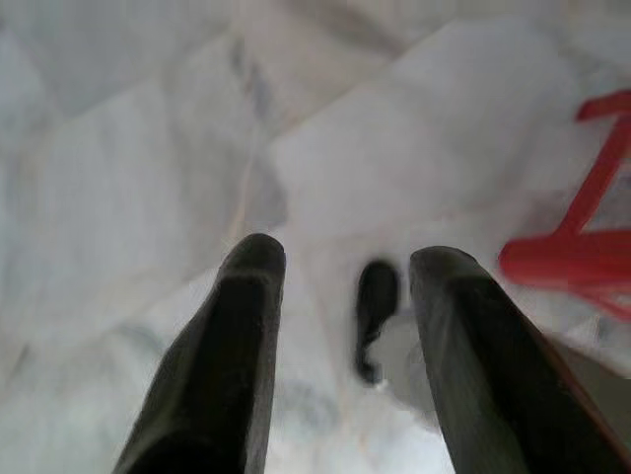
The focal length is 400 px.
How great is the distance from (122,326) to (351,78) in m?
0.544

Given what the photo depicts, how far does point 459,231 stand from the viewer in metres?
0.654

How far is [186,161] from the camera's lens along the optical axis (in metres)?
0.650

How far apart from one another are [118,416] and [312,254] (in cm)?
39.9

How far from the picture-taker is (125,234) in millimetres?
644

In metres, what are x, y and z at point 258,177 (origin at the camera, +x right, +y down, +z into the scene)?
(-0.094, -0.094, 0.651)

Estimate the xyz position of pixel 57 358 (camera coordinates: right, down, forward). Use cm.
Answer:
(-41.1, 19.6, 63.4)

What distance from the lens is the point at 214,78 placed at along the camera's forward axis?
656 millimetres

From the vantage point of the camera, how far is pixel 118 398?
63.6cm

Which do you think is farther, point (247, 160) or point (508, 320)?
point (247, 160)

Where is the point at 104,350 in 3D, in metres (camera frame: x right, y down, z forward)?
(-0.339, 0.182, 0.637)

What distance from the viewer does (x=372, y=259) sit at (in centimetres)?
64.6

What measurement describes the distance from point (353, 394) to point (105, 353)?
400 millimetres

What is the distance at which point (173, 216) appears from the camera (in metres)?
0.647

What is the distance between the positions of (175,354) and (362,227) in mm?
592

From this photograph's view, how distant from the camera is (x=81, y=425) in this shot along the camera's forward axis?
2.075 feet

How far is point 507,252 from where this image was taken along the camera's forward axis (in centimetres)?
63.6

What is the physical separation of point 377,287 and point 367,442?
24.8 cm

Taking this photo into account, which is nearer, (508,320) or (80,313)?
(508,320)

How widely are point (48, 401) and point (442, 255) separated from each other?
749mm
